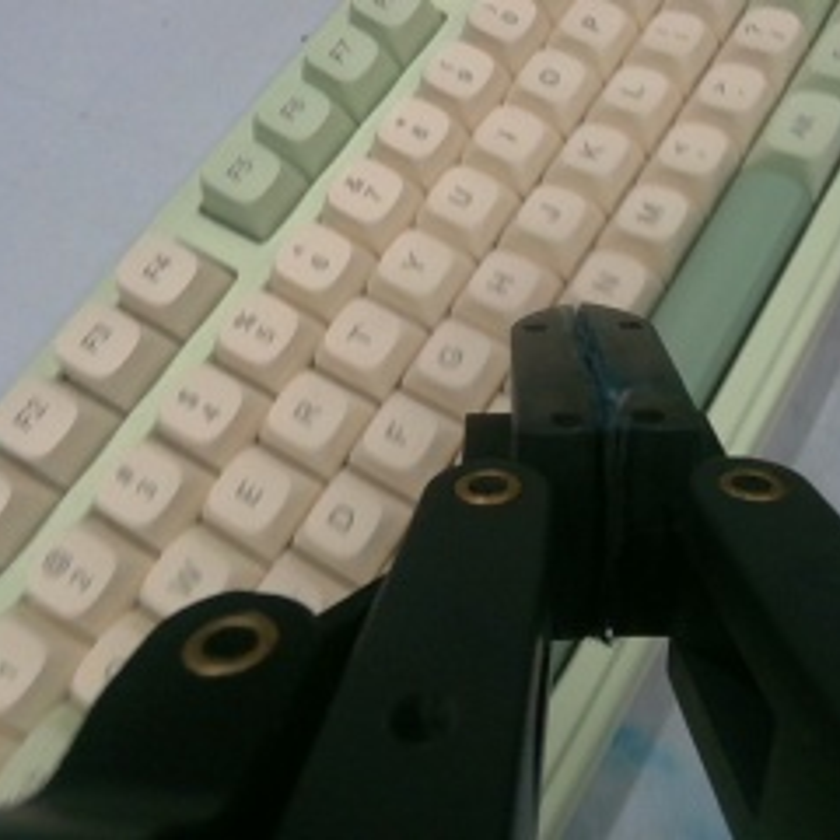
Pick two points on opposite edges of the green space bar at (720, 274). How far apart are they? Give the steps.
Actual size ≈ 1.7 cm
Opposite edges: (686, 256), (760, 296)
Size in pixels = √((760 - 686)² + (296 - 256)²) = 84 px
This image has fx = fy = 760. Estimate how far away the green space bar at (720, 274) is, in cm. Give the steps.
Distance from the camera = focal length · actual size / size in pixels = 760 · 1.7 / 84 = 15.4 cm
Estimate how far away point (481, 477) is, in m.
0.081
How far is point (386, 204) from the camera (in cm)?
16.3
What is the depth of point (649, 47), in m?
0.175
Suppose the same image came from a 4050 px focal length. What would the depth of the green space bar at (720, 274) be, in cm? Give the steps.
Distance from the camera = focal length · actual size / size in pixels = 4050 · 1.7 / 84 = 82.0 cm
